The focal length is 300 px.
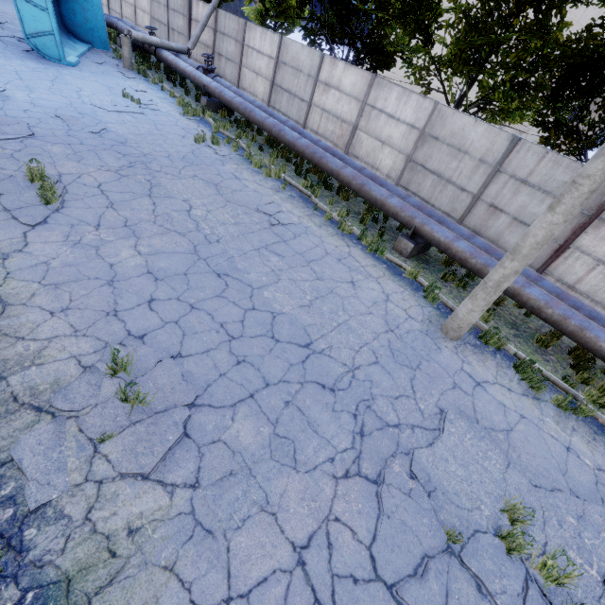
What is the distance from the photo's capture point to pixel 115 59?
16.9 meters

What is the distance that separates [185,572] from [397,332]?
17.1 ft

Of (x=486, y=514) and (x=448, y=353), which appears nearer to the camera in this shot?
(x=486, y=514)

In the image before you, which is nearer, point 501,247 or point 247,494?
point 247,494

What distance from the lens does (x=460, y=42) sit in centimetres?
1010

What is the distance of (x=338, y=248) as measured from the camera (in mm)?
8562

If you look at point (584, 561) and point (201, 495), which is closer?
point (201, 495)

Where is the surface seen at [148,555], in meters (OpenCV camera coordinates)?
(-1.48, 2.44, 2.92)

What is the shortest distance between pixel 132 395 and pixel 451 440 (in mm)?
4725

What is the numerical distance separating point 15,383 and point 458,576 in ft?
18.9

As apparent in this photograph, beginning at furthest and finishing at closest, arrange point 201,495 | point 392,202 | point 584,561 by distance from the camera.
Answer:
1. point 392,202
2. point 584,561
3. point 201,495

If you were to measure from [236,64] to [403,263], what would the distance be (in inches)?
618

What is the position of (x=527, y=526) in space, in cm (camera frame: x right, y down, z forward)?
(317, 314, 425)

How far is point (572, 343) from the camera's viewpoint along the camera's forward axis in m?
8.51

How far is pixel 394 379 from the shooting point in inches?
218

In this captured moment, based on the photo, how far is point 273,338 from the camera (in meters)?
5.39

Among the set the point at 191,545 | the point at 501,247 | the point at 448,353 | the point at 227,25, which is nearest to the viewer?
the point at 191,545

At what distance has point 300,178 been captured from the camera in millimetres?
11789

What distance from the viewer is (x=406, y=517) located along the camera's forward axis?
3.83 meters

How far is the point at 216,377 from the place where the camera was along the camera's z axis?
4.50m

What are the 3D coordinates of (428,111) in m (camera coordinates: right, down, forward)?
(4.36, -6.62, 10.46)

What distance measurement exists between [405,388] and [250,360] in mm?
2799

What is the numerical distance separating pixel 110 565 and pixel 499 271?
7026 millimetres
